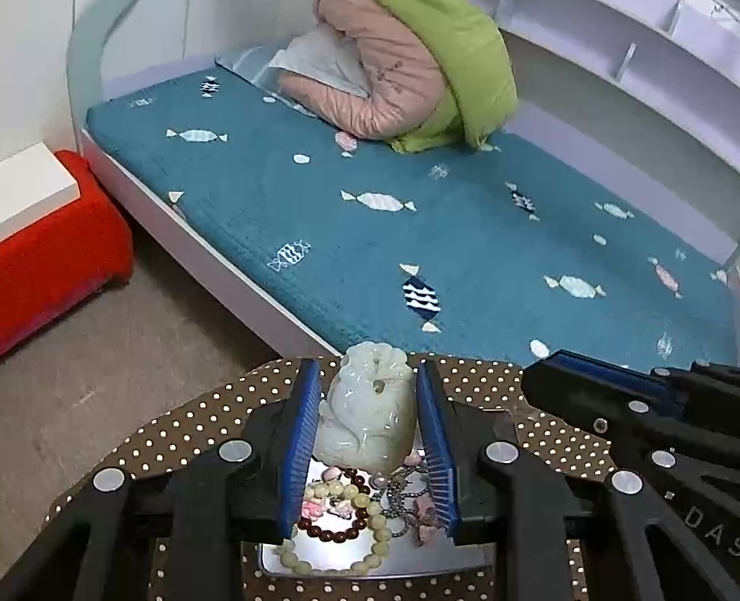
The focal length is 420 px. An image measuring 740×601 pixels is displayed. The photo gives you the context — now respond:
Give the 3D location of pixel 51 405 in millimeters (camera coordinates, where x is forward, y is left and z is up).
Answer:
(822, 806, -286)

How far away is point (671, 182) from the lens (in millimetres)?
1180

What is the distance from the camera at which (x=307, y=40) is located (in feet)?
3.593

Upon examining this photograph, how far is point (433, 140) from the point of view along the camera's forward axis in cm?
117.4

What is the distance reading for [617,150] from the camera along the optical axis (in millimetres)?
1250

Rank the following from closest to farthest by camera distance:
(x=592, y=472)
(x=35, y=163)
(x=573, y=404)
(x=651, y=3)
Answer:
(x=573, y=404)
(x=592, y=472)
(x=35, y=163)
(x=651, y=3)

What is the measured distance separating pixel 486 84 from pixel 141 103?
1.016 metres

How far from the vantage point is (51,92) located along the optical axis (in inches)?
32.12

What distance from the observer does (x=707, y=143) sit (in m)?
0.966

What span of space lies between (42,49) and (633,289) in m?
1.711

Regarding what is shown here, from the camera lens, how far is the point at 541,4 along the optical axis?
108.1 centimetres

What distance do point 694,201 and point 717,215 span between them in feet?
0.364

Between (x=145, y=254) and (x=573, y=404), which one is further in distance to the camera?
(x=145, y=254)

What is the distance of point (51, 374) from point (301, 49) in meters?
1.179

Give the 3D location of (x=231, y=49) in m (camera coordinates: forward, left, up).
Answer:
(1.263, 0.503, 0.897)

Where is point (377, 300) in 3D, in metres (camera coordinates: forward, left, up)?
(0.757, -0.013, 0.001)

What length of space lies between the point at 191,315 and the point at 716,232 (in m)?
1.801

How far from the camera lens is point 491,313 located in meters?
0.795

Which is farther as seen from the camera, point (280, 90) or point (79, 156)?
point (280, 90)

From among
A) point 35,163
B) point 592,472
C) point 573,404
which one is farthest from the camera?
point 35,163

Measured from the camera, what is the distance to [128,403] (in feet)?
2.964

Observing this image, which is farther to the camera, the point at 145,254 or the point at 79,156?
the point at 145,254

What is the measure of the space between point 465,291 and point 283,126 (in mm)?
691
